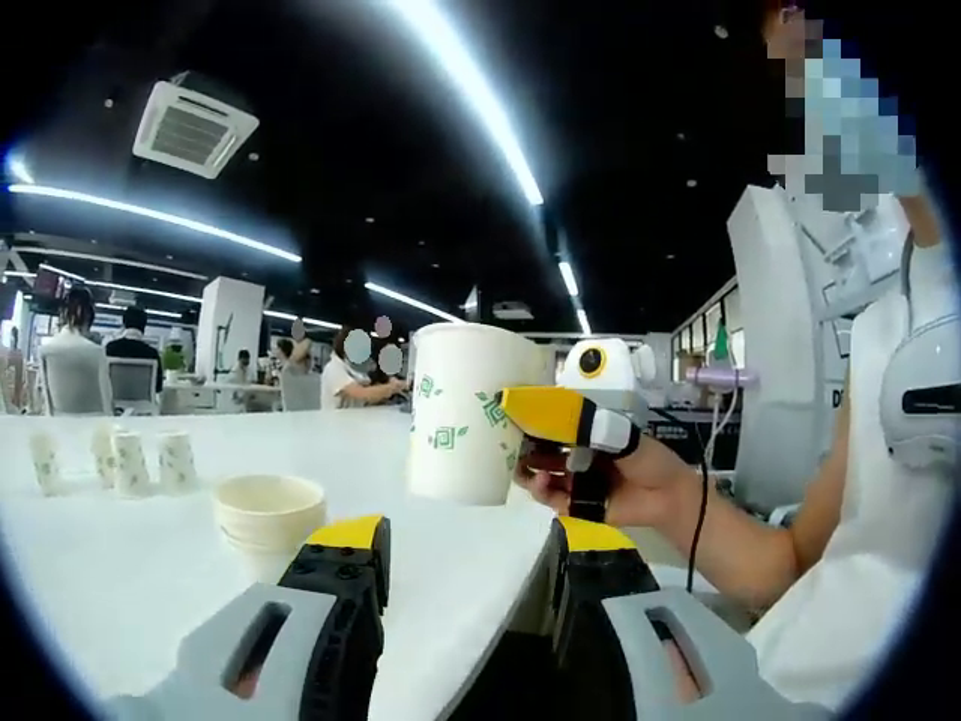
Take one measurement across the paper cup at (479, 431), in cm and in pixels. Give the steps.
Real size ≈ 8.5 cm
Edges: (475, 504), (485, 327)
Size in pixels = sqrt((485 - 475)^2 + (504 - 327)^2) = 177 px
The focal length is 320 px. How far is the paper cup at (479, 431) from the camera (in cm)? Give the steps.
Distance = focal length * real size / size in pixels = 320 * 8.5 / 177 = 15.4 cm
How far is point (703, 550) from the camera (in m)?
0.196
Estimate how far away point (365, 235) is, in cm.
341.9
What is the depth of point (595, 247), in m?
3.453
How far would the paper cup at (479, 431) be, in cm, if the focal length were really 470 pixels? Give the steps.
Distance = focal length * real size / size in pixels = 470 * 8.5 / 177 = 22.6 cm
